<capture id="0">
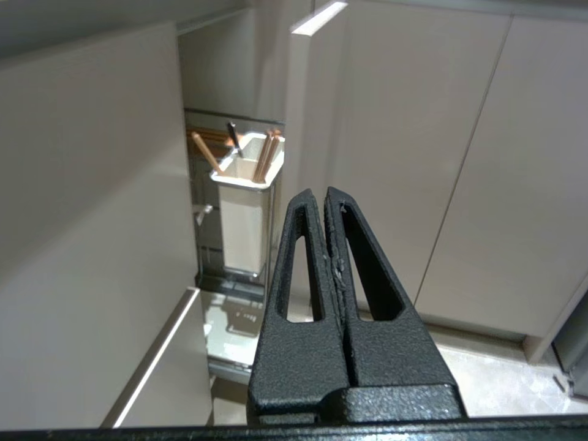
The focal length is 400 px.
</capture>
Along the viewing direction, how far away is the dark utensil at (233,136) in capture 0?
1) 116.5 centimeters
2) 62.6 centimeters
2
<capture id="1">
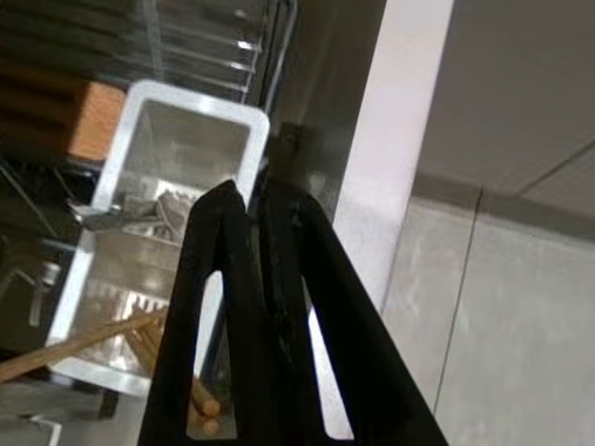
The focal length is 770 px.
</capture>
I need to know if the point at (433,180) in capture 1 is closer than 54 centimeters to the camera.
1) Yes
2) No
2
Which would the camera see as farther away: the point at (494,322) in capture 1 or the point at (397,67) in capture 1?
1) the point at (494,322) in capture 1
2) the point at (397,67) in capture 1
1
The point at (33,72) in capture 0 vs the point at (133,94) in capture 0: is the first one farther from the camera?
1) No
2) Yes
1
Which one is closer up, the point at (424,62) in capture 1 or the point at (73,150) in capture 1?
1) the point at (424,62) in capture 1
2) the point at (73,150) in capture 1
1
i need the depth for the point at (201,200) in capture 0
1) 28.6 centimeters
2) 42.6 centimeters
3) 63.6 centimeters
3
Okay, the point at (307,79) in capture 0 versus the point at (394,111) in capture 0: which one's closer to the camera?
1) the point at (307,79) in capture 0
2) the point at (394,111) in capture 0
1
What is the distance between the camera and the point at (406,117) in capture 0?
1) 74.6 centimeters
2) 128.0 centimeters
1
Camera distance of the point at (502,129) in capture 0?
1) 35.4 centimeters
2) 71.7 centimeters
2
